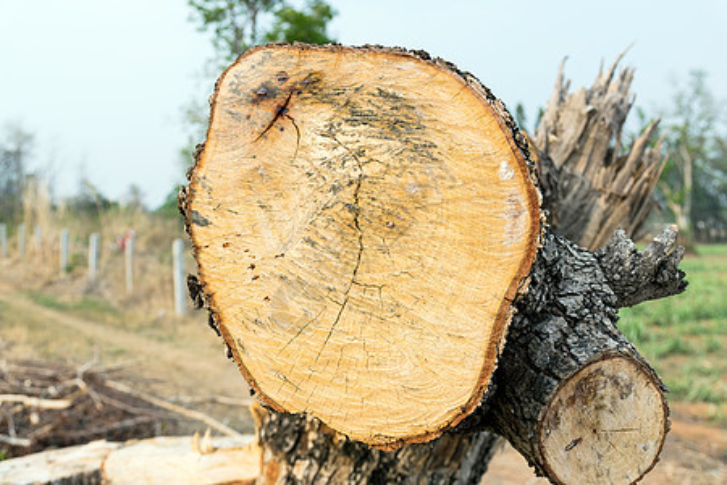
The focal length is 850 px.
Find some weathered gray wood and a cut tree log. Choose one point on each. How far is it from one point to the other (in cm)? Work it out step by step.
Weathered gray wood: pixel (596, 160), depth ≈ 145.2 cm
Cut tree log: pixel (361, 233), depth ≈ 90.1 cm
Difference across the image ≈ 42.2 cm
Depth difference = 145.2 - 90.1 = 55.1 cm
Straight-line distance = sqrt(difference across the image^2 + depth difference^2) = sqrt(42.2^2 + 55.1^2) = 69.4 cm
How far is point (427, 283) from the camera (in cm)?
87.3
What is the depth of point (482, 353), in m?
0.849
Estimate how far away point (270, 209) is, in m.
0.936
